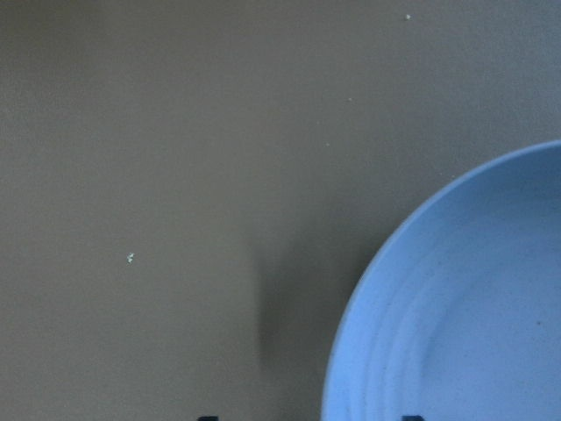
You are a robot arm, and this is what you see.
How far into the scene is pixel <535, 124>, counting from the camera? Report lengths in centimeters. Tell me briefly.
From where the picture was taken, pixel <535, 124> is about 19.2 cm away.

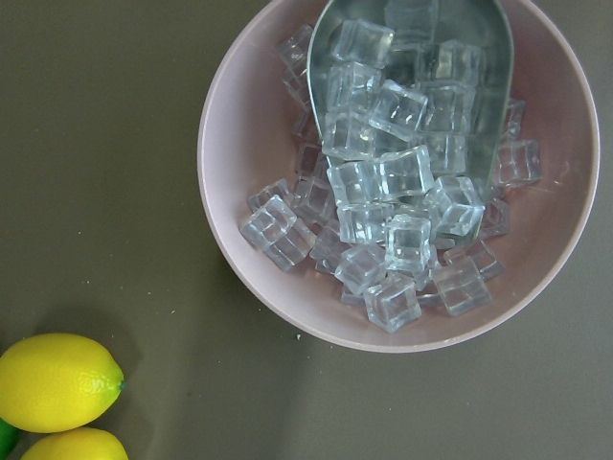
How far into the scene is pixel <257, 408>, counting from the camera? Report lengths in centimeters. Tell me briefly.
From where the picture was taken, pixel <257, 408> is about 33.6 cm away.

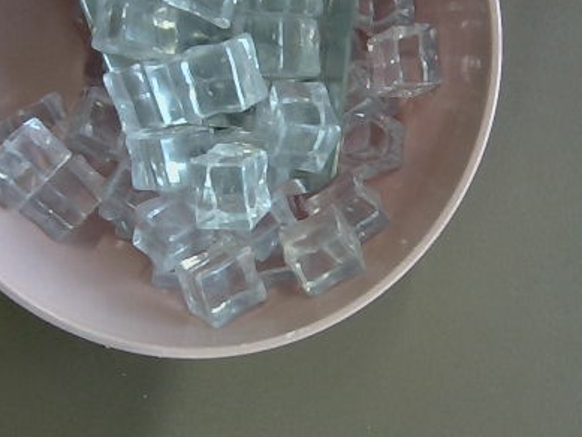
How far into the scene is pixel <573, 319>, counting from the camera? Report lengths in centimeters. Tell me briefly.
From where the picture was taken, pixel <573, 319> is about 32.1 cm away.

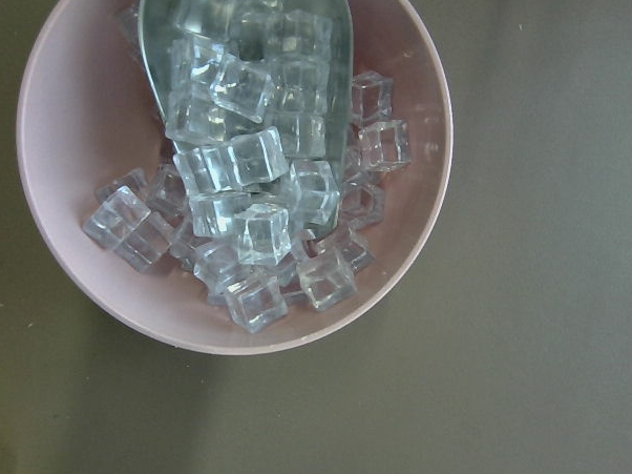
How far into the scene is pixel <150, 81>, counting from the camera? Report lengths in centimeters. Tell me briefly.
From where the picture was taken, pixel <150, 81> is about 22.9 cm away.

